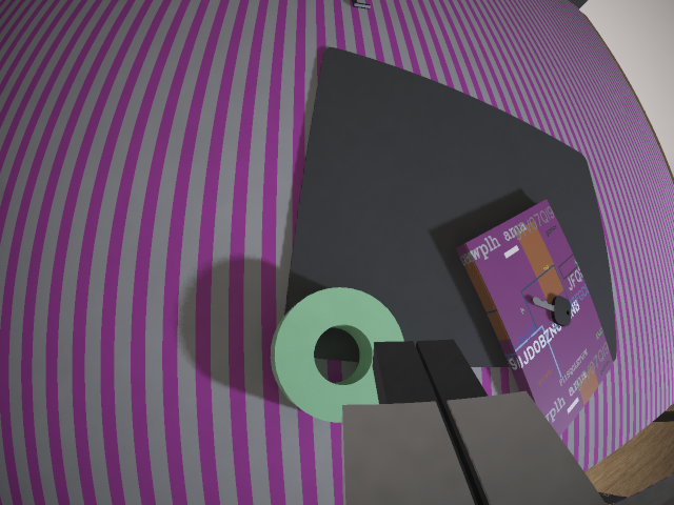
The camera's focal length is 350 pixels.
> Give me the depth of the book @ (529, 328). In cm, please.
Around 22.8 centimetres.
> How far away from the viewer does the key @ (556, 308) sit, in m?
0.239 metres or so.
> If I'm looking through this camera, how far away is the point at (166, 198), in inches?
Somewhere near 7.6 inches.
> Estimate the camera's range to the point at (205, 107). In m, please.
The camera is 0.218 metres from the point at (205, 107).
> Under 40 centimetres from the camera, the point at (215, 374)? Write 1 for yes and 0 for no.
1
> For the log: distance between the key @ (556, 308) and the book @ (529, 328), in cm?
The distance is about 3.6 centimetres.
